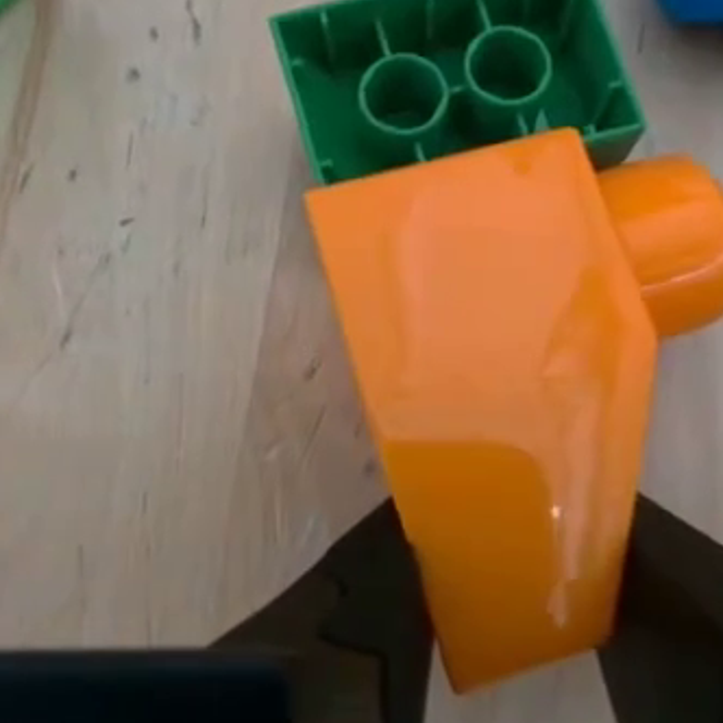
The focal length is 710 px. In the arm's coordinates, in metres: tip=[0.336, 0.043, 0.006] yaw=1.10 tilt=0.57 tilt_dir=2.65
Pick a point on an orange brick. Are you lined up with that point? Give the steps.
Orange brick: pixel (508, 401)
Spot straight below the gripper: (503, 502)
Gap right in the image ≈ -0.003 m
Gap up in the image ≈ 0.010 m
Image right, in the arm's axes = (cos(yaw), sin(yaw)) = (cos(1.10), sin(1.10)) = (0.454, 0.891)
Image up, in the arm's axes = (-sin(yaw), cos(yaw)) = (-0.891, 0.454)
Move = gap right × image right + gap up × image up = -0.003 × (0.454, 0.891) + 0.010 × (-0.891, 0.454) = (-0.010, 0.002) m
New position = tip + move = (0.336, 0.043) + (-0.010, 0.002) = (0.326, 0.045) m
Distance to move = √((-0.010)² + 0.002²) = 0.010 m
Lined up (within 0.02 m)? 0.010 < 0.02, so yes
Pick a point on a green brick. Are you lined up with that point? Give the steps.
Green brick: pixel (456, 75)
Spot straight below the gripper: (503, 502)
Gap right in the image ≈ -0.008 m
Gap up in the image ≈ 0.062 m
Image right, in the arm's axes = (cos(yaw), sin(yaw)) = (cos(1.10), sin(1.10)) = (0.454, 0.891)
Image up, in the arm's axes = (-sin(yaw), cos(yaw)) = (-0.891, 0.454)
Move = gap right × image right + gap up × image up = -0.008 × (0.454, 0.891) + 0.062 × (-0.891, 0.454) = (-0.059, 0.021) m
New position = tip + move = (0.336, 0.043) + (-0.059, 0.021) = (0.277, 0.064) m
Distance to move = √((-0.059)² + 0.021²) = 0.063 m
Lined up (within 0.02 m)? 0.063 ≥ 0.02, so no
